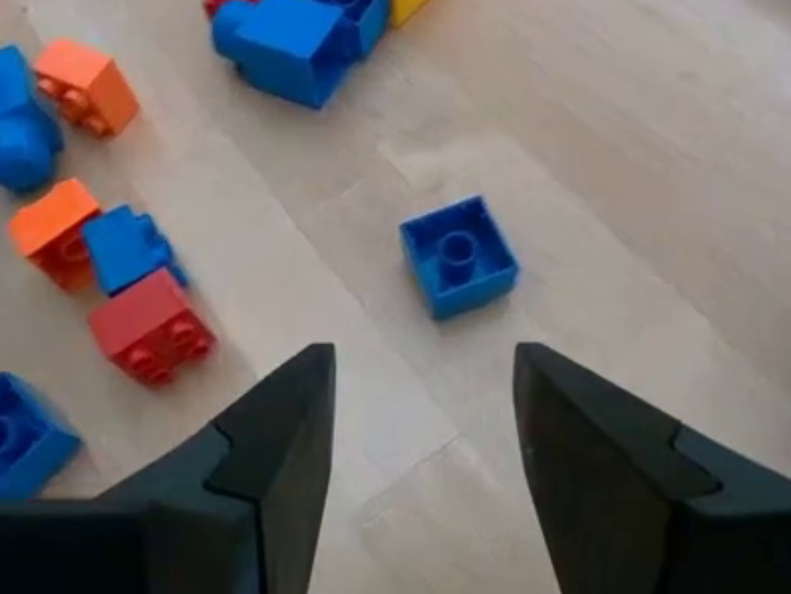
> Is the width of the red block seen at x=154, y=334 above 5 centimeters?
No.
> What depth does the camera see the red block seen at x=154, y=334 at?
21.2 centimeters.
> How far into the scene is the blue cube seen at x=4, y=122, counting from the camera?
26.3 centimeters.
